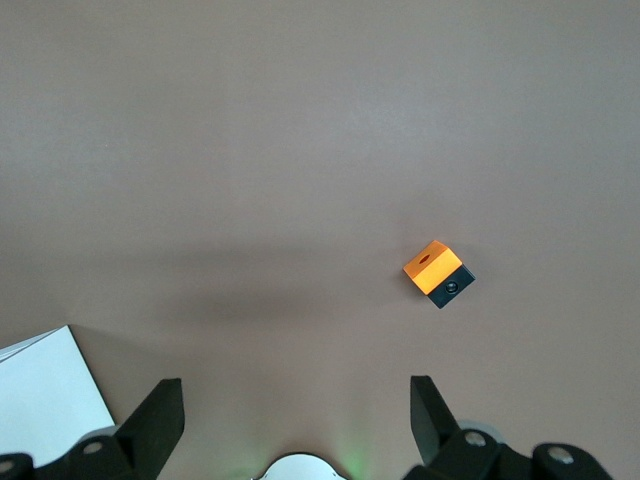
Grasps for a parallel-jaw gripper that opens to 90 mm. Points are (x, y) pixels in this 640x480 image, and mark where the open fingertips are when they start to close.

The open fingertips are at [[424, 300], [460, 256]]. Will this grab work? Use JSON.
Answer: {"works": true}

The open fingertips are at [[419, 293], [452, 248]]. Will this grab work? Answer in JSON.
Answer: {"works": true}

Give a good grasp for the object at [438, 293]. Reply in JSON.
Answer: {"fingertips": [[417, 293], [460, 254]]}

